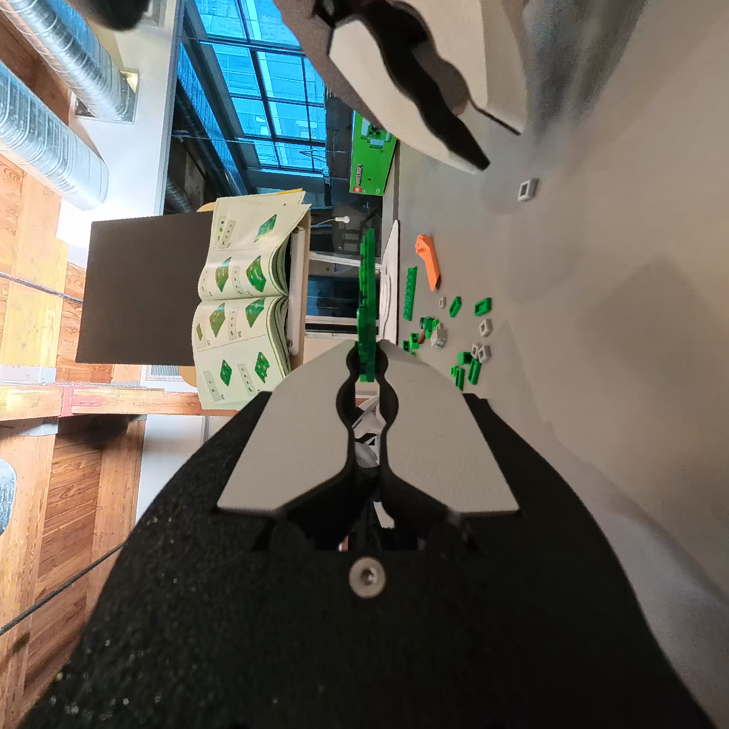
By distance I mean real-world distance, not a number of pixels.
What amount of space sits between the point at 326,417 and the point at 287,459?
1.7 cm

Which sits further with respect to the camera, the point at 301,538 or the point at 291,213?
the point at 291,213

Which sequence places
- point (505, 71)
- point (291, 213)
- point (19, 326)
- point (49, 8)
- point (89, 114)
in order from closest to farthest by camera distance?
1. point (505, 71)
2. point (291, 213)
3. point (49, 8)
4. point (19, 326)
5. point (89, 114)

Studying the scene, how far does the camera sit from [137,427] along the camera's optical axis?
11.823 ft

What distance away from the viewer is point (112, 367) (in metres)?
3.609

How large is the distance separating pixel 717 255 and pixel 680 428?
4.3cm

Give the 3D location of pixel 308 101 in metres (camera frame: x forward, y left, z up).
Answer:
(4.469, 0.824, 3.842)

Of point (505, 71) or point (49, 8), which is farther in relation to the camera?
point (49, 8)

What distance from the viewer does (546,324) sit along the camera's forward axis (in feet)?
0.434

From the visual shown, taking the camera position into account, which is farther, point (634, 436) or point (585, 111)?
point (585, 111)

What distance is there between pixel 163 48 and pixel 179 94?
2.742 ft

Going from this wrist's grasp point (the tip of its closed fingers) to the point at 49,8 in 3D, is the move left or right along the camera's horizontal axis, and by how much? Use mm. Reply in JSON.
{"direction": "left", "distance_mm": 1997}

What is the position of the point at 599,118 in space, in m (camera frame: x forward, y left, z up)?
(0.109, -0.084, 0.088)

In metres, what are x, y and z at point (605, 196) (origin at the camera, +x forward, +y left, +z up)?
(0.106, -0.083, 0.058)

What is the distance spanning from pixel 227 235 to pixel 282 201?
0.116m

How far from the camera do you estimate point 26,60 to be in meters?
2.454

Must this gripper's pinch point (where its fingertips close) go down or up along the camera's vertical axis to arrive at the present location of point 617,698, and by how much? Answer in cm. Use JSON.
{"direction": "down", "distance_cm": 5.1}

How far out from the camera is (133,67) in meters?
2.705

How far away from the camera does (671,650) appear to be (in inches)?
3.11

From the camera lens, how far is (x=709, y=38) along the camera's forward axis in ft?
0.252

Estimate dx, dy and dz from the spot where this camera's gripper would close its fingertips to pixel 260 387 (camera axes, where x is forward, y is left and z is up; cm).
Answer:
(33.7, 16.4, -4.6)

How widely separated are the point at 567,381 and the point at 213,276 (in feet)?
1.774

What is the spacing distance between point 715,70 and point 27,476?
358.5 centimetres

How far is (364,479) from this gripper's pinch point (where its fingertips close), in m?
0.322

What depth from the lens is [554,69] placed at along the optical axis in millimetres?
135

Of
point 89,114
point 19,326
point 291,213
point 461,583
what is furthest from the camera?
point 89,114

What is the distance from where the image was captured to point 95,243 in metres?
0.607
